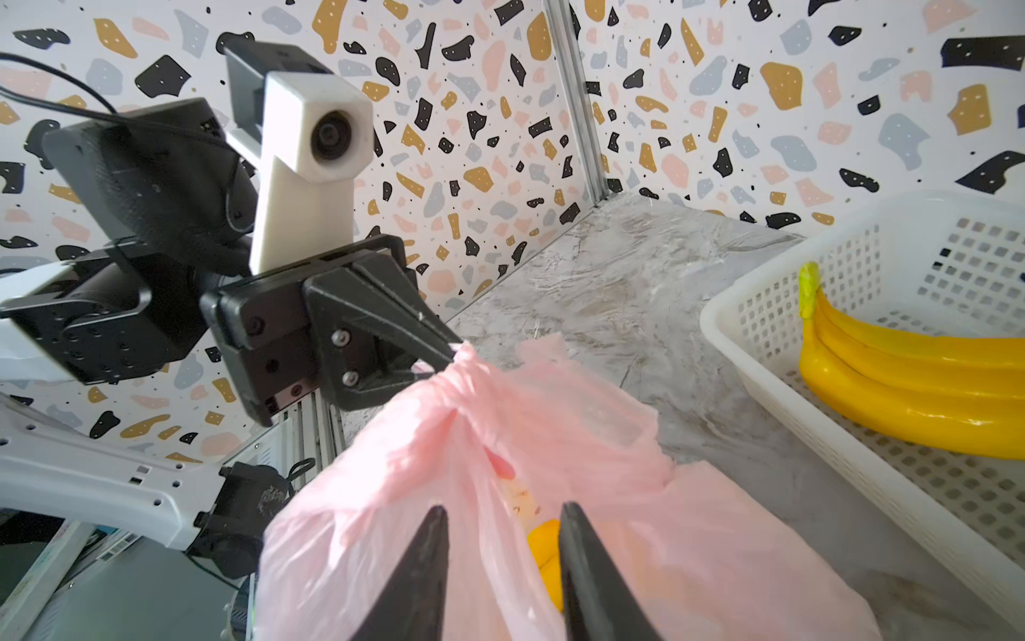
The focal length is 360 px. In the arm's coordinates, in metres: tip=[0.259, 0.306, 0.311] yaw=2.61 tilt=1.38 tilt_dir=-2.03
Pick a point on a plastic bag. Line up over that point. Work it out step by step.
Plastic bag: pixel (467, 415)
Where the gripper would land: below the image
Gap right in the image ≈ -0.008 m
Gap up in the image ≈ 0.025 m
Image right, in the arm's axes = (cos(yaw), sin(yaw)) = (cos(2.61), sin(2.61)) = (-0.862, 0.507)
Image up, in the arm's axes = (-sin(yaw), cos(yaw)) = (-0.507, -0.862)
Move = gap right × image right + gap up × image up = -0.008 × (-0.862, 0.507) + 0.025 × (-0.507, -0.862) = (-0.006, -0.026) m
Goal = tip + move = (0.259, 0.306) + (-0.006, -0.026) = (0.253, 0.280) m
Length of the move = √((-0.006)² + (-0.026)²) = 0.027 m
Lined up before moving (within 0.02 m)? 0.027 ≥ 0.02, so no
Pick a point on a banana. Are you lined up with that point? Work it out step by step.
Banana: pixel (891, 408)
Where the gripper would land: below the image
Gap right in the image ≈ 0.238 m
Gap up in the image ≈ 0.141 m
Image right, in the arm's axes = (cos(yaw), sin(yaw)) = (cos(2.61), sin(2.61)) = (-0.862, 0.507)
Image up, in the arm's axes = (-sin(yaw), cos(yaw)) = (-0.507, -0.862)
Move = gap right × image right + gap up × image up = 0.238 × (-0.862, 0.507) + 0.141 × (-0.507, -0.862) = (-0.277, -0.001) m
Goal = tip + move = (0.259, 0.306) + (-0.277, -0.001) = (-0.018, 0.305) m
Length of the move = √((-0.277)² + (-0.001)²) = 0.277 m
Lined up (within 0.02 m)? 0.277 ≥ 0.02, so no
